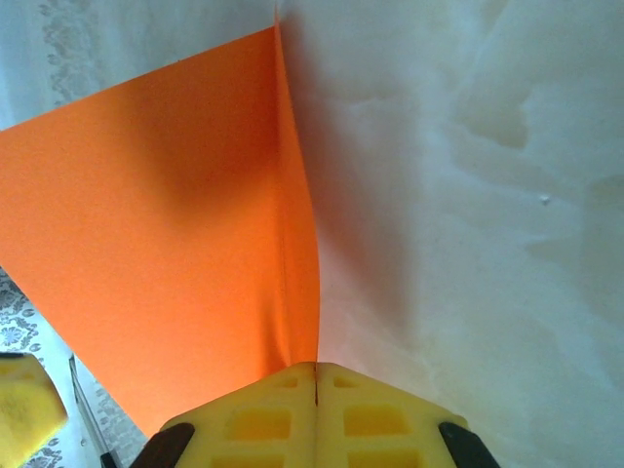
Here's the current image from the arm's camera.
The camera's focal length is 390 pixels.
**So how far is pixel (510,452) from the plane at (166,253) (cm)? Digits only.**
9.3

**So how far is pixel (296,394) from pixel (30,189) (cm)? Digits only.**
7.5

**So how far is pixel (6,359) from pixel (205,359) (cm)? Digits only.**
9.2

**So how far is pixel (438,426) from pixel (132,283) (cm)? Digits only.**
8.4

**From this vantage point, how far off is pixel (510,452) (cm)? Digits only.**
7.4

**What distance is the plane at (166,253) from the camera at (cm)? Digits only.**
10.5

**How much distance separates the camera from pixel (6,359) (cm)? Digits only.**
14.9

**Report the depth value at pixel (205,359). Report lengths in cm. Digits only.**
12.1

